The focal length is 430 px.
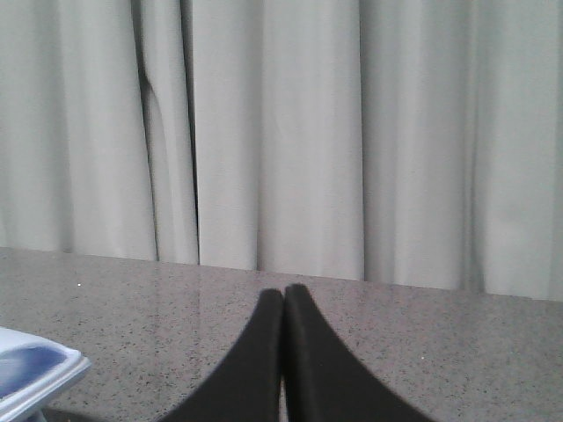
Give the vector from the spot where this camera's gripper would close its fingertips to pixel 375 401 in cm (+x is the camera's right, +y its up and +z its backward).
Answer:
(1.3, 0.2, 5.2)

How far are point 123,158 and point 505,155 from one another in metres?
0.571

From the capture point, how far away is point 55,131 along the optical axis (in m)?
0.743

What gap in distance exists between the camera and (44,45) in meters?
0.715

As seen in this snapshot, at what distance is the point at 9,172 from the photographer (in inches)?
29.33

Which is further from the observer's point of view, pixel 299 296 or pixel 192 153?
pixel 192 153

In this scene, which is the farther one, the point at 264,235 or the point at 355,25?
the point at 264,235

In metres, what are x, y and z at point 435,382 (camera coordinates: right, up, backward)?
(0.137, -0.165, -0.396)

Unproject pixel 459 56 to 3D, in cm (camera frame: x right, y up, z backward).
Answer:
(23.7, 19.7, -58.8)

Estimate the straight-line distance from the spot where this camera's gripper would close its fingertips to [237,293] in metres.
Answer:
0.487

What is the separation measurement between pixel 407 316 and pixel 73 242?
589 millimetres

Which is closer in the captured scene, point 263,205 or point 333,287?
point 333,287

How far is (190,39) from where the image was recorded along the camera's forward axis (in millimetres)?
653

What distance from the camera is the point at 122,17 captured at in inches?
26.38

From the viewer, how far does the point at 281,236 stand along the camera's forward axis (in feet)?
2.252

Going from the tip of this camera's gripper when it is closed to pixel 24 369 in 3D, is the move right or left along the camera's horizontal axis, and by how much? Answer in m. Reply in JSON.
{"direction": "left", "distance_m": 0.161}

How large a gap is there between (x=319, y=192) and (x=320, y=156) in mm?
54

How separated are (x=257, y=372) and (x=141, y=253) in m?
0.693

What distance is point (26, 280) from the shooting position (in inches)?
24.49

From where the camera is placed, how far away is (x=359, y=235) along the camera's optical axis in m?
0.639

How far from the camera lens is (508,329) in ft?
1.647

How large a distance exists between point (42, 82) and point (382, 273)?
0.633 metres

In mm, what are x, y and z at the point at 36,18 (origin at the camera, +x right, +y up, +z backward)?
(-402, 298, -703)

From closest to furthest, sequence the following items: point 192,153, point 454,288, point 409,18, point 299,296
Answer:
point 299,296 < point 409,18 < point 454,288 < point 192,153

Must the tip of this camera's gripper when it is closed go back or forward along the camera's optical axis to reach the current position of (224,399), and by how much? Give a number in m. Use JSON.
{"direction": "back", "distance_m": 0.050}

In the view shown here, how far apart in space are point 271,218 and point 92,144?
12.85 inches

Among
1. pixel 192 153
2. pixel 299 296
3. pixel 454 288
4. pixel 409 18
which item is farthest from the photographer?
pixel 192 153
